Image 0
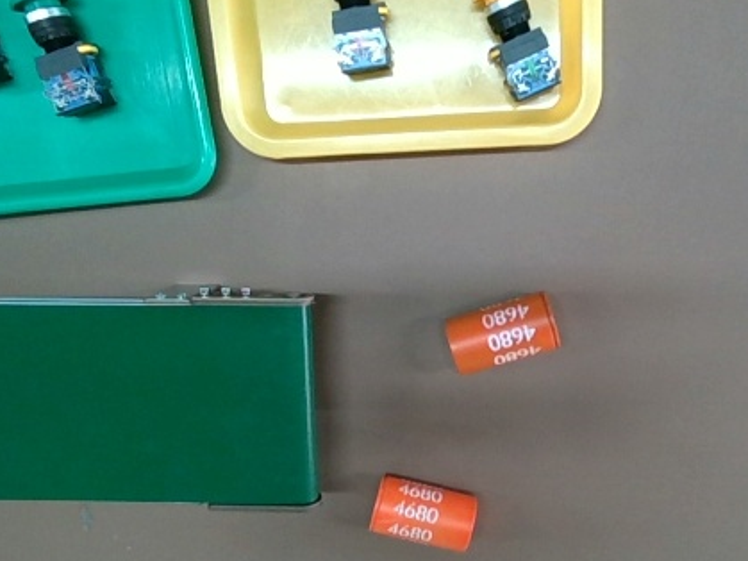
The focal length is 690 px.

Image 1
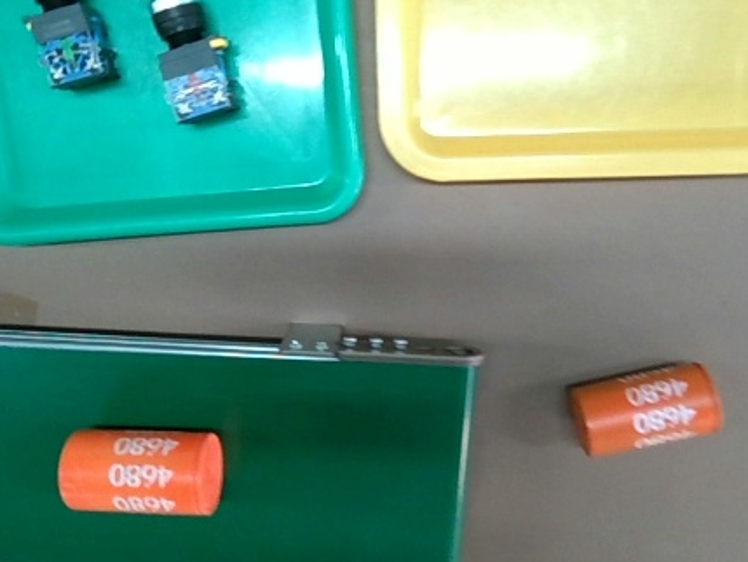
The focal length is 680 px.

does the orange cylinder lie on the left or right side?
left
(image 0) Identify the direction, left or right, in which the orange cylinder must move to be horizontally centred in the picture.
left
